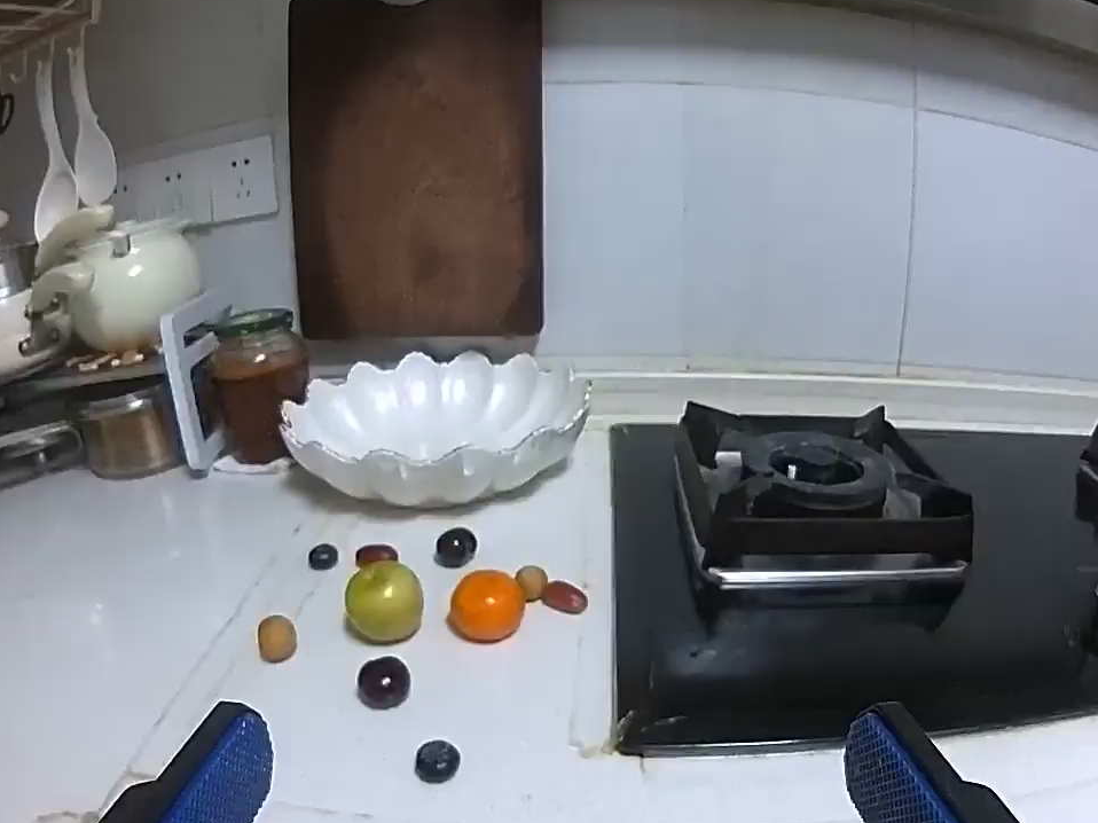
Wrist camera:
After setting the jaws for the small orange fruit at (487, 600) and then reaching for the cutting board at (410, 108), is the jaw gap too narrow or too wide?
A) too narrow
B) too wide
A
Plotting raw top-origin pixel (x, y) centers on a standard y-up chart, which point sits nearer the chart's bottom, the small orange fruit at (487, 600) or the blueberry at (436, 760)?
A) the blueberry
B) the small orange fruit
B
